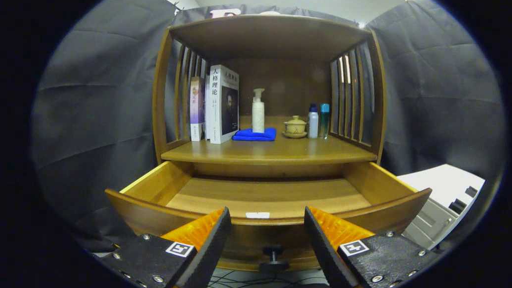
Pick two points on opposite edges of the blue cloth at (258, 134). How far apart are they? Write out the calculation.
Physical size ≈ 14.1 cm
Opposite edges: (234, 134), (276, 134)
Size in pixels = 276 - 234 = 42 px
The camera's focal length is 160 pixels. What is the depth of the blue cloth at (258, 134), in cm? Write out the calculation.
Depth = focal length * physical size / size in pixels = 160 * 14.1 / 42 = 53.7 cm
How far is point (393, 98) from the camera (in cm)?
86.6
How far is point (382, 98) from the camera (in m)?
0.313
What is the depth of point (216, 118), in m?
0.467
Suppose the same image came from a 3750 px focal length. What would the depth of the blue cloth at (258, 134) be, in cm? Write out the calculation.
Depth = focal length * physical size / size in pixels = 3750 * 14.1 / 42 = 1258.9 cm
